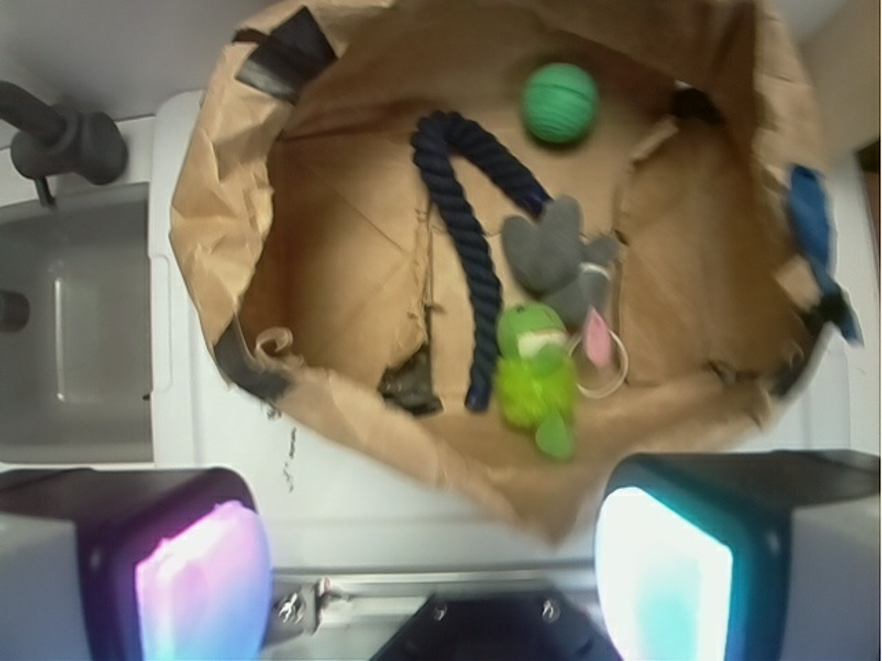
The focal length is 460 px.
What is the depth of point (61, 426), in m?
0.327
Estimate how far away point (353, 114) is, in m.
0.259
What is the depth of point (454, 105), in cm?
25.5
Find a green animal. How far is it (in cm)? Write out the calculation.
Location: (534, 371)
Edges: (536, 303), (536, 444)
Size in the image = 444 − 303 = 141 px
Physical size ≈ 6.6 cm
Distance = focal length × physical size ÷ size in the image = 460 × 6.6 ÷ 141 = 21.5 cm
